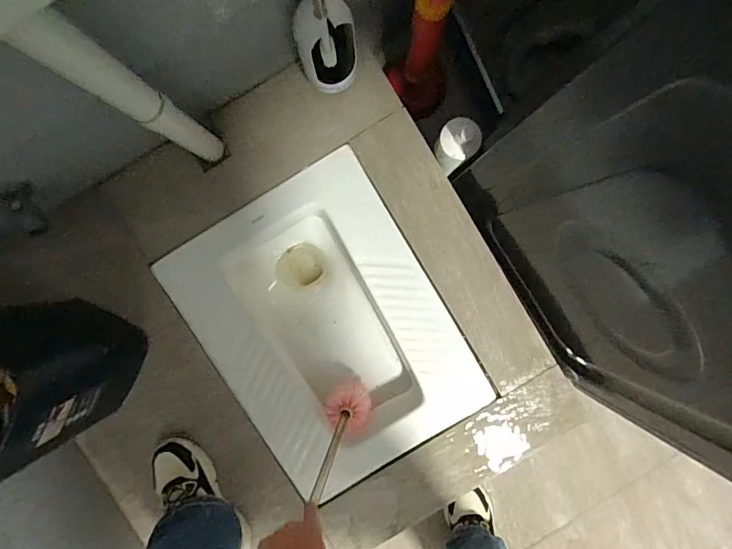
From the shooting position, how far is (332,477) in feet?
2.95

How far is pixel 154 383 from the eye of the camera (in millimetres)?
888

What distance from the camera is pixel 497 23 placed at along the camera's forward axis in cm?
91.7

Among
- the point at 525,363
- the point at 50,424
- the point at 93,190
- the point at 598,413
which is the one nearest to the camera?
the point at 50,424

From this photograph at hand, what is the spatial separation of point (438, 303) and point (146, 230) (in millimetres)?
593

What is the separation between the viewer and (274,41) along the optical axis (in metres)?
0.80

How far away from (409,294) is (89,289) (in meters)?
0.61

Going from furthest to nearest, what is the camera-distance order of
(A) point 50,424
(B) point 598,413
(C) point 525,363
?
(B) point 598,413 → (C) point 525,363 → (A) point 50,424

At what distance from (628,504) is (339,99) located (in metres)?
1.16

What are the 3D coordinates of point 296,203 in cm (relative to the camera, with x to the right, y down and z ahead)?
(-14.0, -14.3, 89.5)

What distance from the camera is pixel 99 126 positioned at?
2.537 feet

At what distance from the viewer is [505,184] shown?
2.695ft

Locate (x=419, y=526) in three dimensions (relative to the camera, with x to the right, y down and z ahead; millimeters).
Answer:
(132, 620, 1097)

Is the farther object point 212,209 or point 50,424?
point 212,209

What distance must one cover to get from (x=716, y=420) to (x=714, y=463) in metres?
0.13

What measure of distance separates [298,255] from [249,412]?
1.302 feet

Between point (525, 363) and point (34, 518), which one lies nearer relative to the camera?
point (34, 518)

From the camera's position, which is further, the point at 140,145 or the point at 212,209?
the point at 212,209

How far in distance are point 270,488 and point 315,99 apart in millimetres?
776

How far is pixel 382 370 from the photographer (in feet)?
3.24

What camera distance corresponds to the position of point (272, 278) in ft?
3.43

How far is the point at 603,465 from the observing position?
1.08 m

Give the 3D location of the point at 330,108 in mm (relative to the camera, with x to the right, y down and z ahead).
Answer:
(-69, -324, 867)
